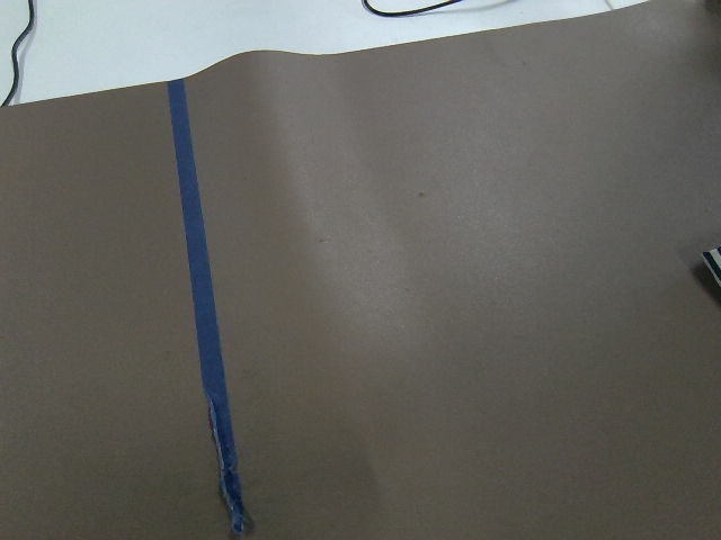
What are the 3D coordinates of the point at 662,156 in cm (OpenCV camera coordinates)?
(17.4, -6.7, 30.2)

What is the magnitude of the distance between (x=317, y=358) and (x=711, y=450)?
0.178 meters

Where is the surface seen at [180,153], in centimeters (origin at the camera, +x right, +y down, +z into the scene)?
(-10.1, -6.7, 29.5)

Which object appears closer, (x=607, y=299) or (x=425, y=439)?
(x=425, y=439)

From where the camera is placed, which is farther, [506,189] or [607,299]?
[506,189]

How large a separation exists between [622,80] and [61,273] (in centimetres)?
34.3

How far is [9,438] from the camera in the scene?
8.83 inches

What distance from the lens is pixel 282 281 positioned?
0.260 meters

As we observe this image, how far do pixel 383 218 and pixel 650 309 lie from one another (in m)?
0.140

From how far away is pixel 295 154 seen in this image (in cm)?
29.6

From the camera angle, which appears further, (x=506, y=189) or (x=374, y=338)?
(x=506, y=189)

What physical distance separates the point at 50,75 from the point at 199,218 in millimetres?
304

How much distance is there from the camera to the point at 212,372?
0.239 m

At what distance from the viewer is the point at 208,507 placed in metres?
0.213

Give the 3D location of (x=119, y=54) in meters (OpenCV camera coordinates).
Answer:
(-0.220, -0.199, 0.476)

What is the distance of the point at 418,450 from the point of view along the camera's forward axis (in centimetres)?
22.5

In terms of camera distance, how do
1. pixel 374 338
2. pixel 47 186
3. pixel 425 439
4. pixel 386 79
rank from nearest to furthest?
pixel 425 439 < pixel 374 338 < pixel 47 186 < pixel 386 79

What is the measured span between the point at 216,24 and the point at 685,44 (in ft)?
1.293

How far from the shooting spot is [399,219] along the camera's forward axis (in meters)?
0.279

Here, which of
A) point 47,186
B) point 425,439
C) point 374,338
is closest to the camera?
point 425,439

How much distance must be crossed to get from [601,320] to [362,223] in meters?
0.128

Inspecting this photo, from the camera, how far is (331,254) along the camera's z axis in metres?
0.268

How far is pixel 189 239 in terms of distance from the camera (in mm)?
270
